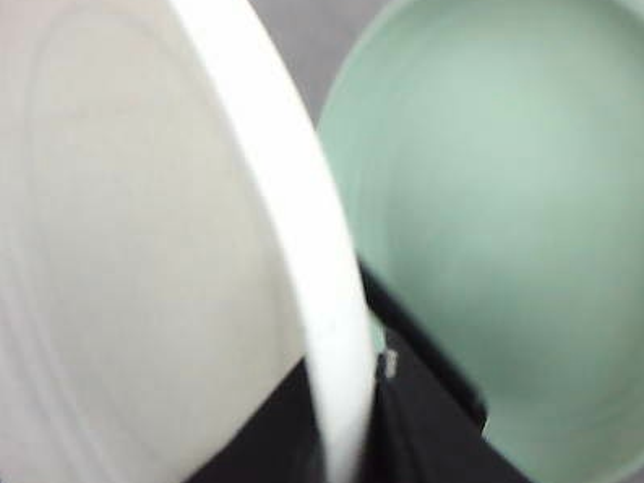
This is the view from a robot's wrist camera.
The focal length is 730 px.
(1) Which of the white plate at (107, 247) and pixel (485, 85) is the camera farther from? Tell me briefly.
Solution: Farther: pixel (485, 85)
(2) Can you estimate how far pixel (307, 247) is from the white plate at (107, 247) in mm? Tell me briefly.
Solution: Around 125 mm, point to point.
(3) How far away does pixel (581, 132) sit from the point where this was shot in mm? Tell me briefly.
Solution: Close to 283 mm.
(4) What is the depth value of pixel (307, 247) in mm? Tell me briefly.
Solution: 89 mm.
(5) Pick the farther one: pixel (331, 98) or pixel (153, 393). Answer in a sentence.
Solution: Pixel (331, 98) is further.
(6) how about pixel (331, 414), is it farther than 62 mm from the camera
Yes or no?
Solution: Yes.
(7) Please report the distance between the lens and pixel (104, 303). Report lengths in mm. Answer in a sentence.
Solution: I'd estimate 214 mm.
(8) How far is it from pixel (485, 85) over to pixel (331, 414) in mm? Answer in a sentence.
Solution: I'd say 243 mm.
